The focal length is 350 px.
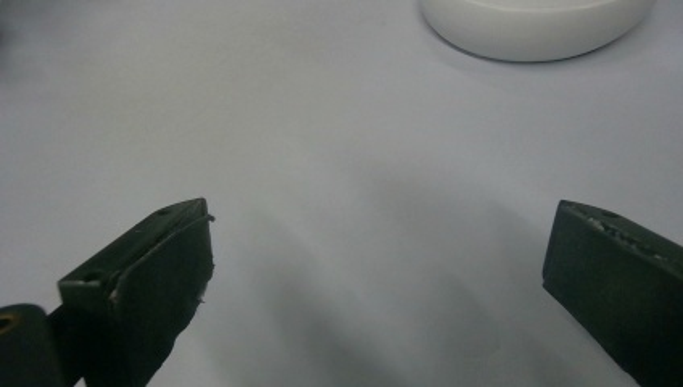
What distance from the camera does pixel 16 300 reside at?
0.15 m

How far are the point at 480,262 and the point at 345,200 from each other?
59 millimetres

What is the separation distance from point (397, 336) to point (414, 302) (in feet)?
0.04

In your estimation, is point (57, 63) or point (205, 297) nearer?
point (205, 297)

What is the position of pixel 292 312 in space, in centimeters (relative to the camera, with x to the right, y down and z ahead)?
(-1.8, 4.4, 13.0)

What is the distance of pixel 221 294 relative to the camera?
5.41 inches

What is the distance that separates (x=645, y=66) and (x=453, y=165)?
108 millimetres

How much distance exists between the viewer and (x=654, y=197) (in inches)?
5.19

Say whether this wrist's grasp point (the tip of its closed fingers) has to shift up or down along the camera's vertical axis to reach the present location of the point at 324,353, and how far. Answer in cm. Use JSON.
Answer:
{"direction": "down", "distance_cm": 4.7}

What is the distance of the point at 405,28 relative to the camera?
209 mm

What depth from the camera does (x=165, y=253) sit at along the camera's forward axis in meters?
0.07

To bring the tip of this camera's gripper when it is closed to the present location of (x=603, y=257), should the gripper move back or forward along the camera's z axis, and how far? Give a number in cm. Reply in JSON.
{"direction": "back", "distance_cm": 4.0}

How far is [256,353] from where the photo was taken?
12.4cm

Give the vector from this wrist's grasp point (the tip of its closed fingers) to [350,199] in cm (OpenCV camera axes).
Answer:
(-0.5, -0.6, 3.9)

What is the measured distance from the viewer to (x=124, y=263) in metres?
0.06

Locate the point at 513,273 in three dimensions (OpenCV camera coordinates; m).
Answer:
(0.062, 0.028, 0.125)

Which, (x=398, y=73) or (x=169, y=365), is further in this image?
(x=398, y=73)

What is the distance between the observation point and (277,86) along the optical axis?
0.652 feet

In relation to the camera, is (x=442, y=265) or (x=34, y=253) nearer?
(x=442, y=265)

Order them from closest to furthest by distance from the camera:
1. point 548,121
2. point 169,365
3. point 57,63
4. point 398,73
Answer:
1. point 169,365
2. point 548,121
3. point 398,73
4. point 57,63

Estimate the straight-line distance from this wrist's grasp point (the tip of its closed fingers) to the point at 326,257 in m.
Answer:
0.04

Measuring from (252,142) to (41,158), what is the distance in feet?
0.41

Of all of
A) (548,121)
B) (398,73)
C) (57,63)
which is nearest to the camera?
(548,121)

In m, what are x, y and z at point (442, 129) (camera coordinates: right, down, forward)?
(0.048, -0.030, 0.164)

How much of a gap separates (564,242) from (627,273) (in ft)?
0.05

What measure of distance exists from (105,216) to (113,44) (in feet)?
0.51

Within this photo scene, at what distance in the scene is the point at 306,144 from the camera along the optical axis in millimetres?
172
